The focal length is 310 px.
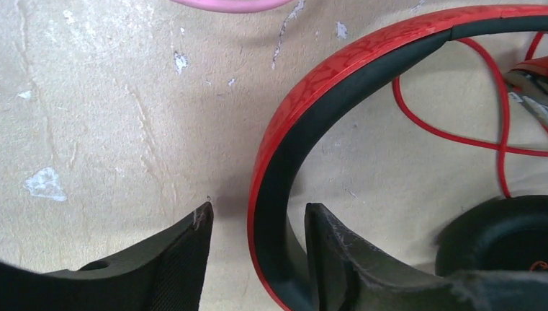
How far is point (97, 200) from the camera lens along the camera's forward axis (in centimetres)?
15.1

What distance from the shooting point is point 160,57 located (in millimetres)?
130

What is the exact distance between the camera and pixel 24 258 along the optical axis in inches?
6.20

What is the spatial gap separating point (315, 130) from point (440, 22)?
5.1cm

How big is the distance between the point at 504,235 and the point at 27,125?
243 mm

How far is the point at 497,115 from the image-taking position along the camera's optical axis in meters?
0.16

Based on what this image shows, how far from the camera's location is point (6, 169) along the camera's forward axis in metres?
0.14

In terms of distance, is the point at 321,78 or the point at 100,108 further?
the point at 100,108

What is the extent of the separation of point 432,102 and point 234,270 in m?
0.14

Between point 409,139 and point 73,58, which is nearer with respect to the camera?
point 73,58

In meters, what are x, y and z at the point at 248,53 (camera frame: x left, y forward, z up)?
(0.011, 0.134, 0.044)

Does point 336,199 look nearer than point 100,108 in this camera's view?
No

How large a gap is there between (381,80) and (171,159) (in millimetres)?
99

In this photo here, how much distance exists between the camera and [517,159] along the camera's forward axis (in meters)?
0.18

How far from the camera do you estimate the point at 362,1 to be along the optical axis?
0.13 m

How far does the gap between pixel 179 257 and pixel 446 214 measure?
0.16 meters

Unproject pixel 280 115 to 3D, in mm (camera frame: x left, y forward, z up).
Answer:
(-2, 117, 15)

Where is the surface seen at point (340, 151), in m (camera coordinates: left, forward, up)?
(-0.034, 0.158, 0.002)

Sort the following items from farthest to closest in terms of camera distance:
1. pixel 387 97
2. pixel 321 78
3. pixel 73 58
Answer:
pixel 387 97 → pixel 73 58 → pixel 321 78

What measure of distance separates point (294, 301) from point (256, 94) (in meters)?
0.10

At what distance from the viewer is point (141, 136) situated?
142 millimetres

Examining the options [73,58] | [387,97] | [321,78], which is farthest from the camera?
[387,97]

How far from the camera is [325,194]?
0.17 metres
